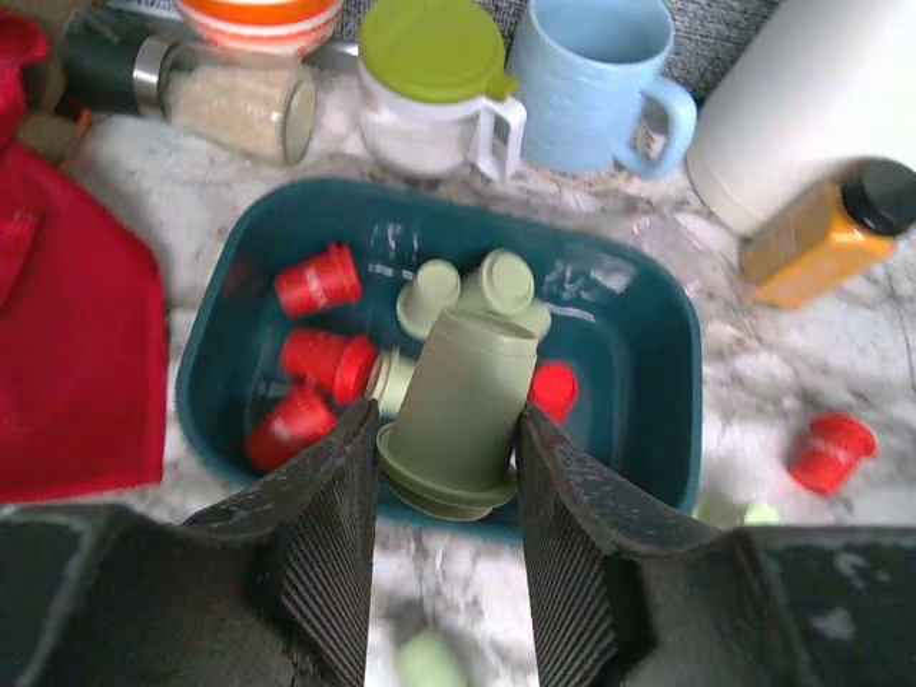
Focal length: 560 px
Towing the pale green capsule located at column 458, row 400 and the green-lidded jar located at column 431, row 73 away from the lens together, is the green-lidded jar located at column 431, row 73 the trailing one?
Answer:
No
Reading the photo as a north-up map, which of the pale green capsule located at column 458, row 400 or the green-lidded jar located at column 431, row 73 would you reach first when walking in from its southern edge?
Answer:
The pale green capsule
